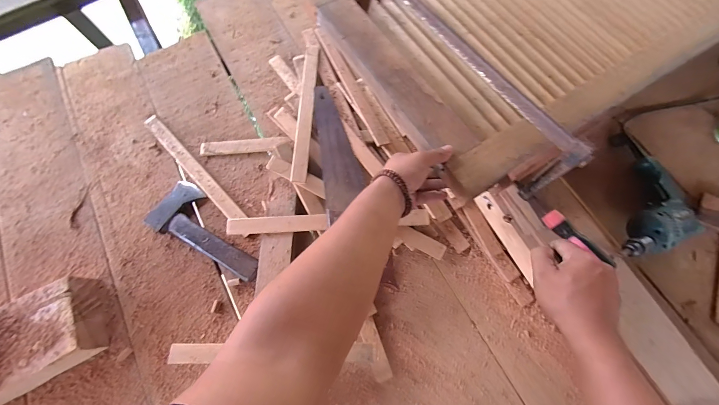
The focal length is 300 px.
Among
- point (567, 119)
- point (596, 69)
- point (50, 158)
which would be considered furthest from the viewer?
point (50, 158)

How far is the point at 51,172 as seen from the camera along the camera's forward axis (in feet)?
2.30

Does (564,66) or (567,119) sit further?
(564,66)

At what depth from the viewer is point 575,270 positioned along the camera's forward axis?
1.108 feet

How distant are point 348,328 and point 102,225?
66.2 cm

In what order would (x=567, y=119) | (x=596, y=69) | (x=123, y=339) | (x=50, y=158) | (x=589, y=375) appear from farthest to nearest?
(x=50, y=158)
(x=123, y=339)
(x=596, y=69)
(x=567, y=119)
(x=589, y=375)

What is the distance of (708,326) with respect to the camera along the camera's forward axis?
55.2 cm

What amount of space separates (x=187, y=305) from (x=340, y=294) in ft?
1.56

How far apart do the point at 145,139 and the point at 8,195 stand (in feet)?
1.02

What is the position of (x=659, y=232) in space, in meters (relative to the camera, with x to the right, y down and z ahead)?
(0.518, 0.053, 0.525)

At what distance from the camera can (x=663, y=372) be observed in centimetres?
46.0

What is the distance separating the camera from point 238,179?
678 millimetres

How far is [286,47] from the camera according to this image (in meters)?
0.79

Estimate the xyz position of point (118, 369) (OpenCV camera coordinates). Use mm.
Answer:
(-444, 308, 560)

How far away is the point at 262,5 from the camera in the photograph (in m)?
0.83

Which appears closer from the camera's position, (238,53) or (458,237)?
(458,237)

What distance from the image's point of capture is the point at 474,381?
21.31 inches

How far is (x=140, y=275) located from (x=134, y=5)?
0.93 m

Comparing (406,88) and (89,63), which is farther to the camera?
(89,63)

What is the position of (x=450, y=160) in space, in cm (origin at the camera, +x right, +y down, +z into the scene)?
(13.0, -6.0, 43.6)

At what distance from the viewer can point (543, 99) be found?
19.68 inches

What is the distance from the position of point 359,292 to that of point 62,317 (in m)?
0.58

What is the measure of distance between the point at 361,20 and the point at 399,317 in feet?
1.81
